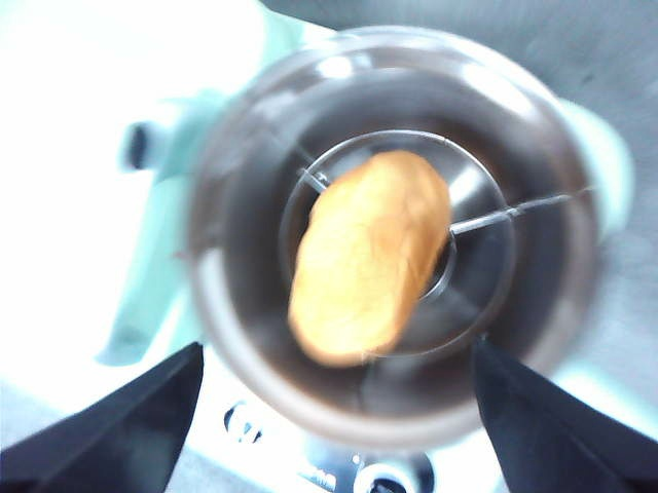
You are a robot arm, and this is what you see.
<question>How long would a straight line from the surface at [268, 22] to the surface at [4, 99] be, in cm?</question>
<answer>15.4 centimeters</answer>
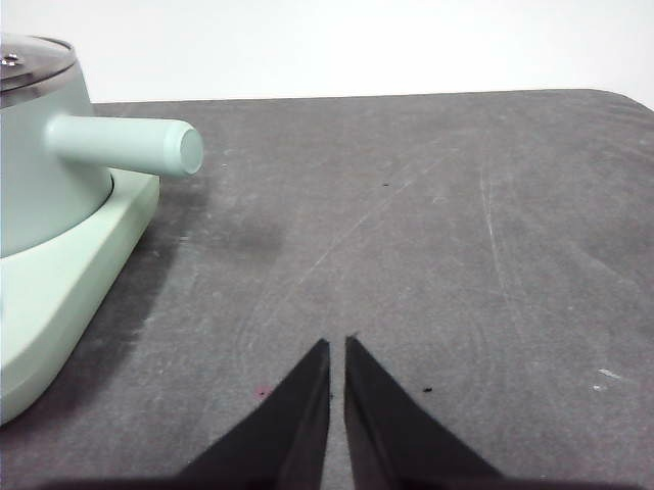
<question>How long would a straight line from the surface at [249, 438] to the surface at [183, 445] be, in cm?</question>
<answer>17.6 centimeters</answer>
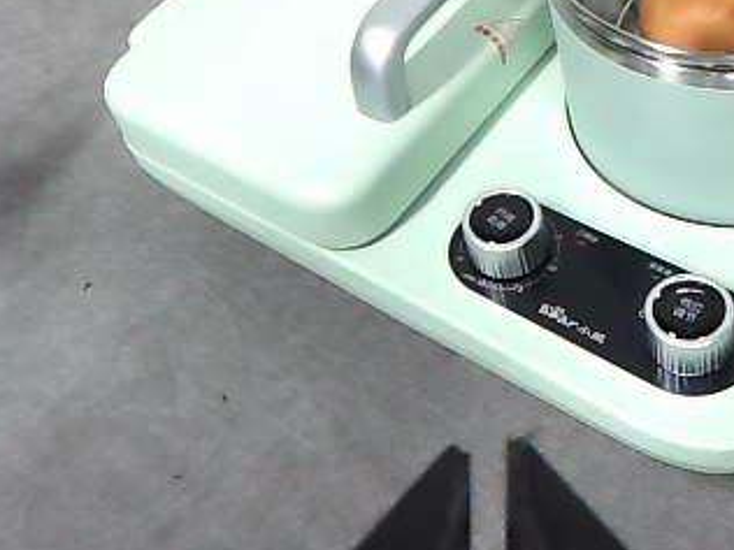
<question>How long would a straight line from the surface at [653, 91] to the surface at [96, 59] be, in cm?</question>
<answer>40.3 centimeters</answer>
